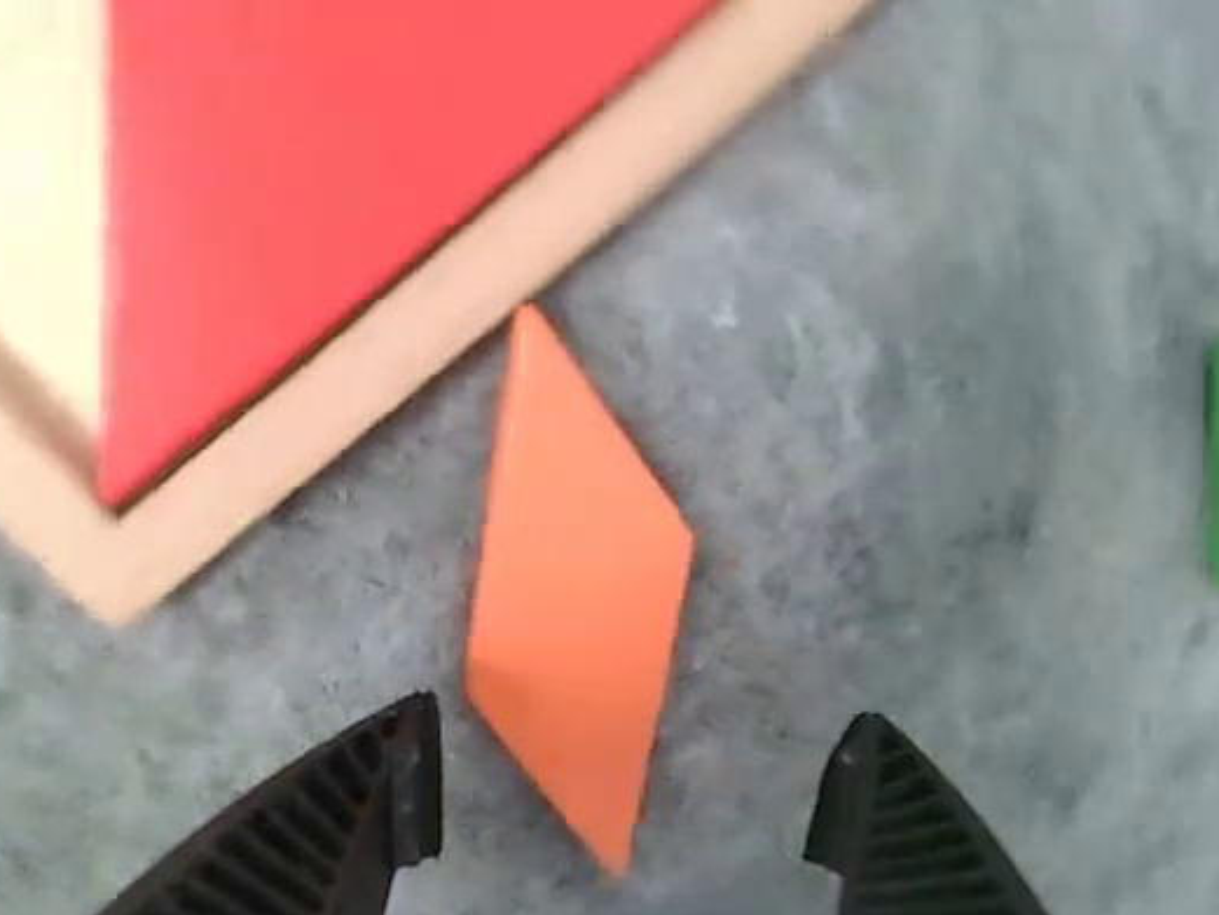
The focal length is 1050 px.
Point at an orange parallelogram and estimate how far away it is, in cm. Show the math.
Location: (576, 614)
Edge pixels: (476, 576), (683, 603)
Apparent size = sqrt((683 - 476)^2 + (603 - 576)^2) = 209 px
Physical size ≈ 2.7 cm
Depth = focal length * physical size / apparent size = 1050 * 2.7 / 209 = 13.6 cm
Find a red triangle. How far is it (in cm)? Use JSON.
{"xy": [328, 164], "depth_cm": 11.4}
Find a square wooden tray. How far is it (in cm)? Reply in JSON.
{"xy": [448, 317], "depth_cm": 12.2}
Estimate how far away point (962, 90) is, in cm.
13.4
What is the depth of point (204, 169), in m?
0.113
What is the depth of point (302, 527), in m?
0.133
